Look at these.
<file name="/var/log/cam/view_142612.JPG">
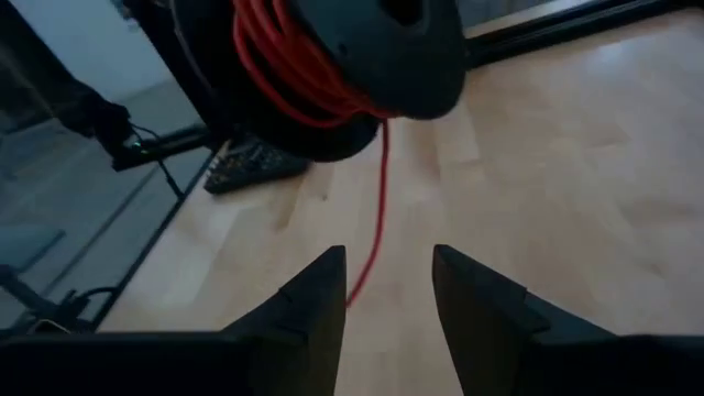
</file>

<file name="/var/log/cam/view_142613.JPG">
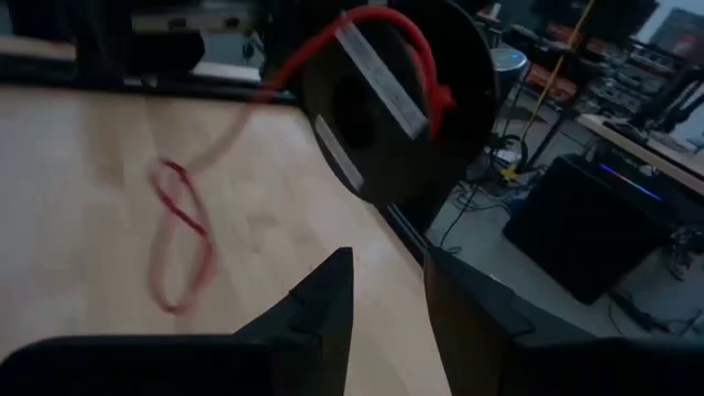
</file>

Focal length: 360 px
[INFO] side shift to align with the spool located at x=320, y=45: 0.024 metres to the left
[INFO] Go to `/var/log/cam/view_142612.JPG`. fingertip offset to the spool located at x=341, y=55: 0.013 metres to the left, 0.058 metres up and 0.018 metres back
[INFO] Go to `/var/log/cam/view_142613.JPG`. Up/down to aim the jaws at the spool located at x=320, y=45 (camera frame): up
